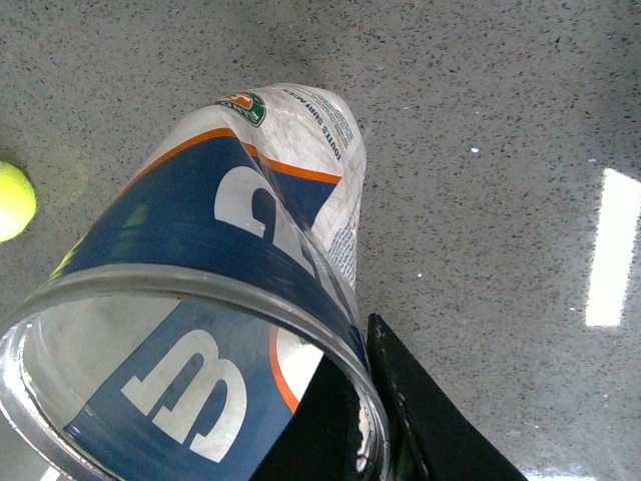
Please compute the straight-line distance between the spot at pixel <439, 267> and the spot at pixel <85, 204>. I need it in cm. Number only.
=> 29.8
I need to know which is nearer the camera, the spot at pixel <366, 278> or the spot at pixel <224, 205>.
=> spot at pixel <224, 205>
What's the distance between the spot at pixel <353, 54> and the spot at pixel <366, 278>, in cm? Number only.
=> 16.6
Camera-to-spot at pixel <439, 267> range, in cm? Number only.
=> 31.1
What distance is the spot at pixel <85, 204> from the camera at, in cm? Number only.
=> 33.8
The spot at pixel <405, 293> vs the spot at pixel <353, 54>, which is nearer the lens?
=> spot at pixel <353, 54>
